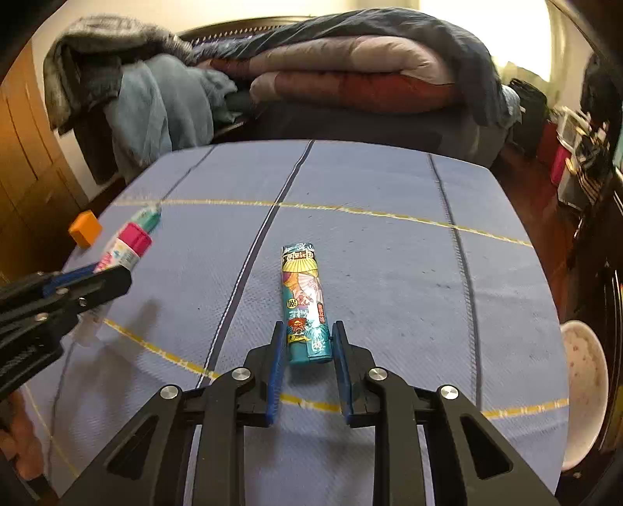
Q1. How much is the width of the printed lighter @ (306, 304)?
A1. ~22mm

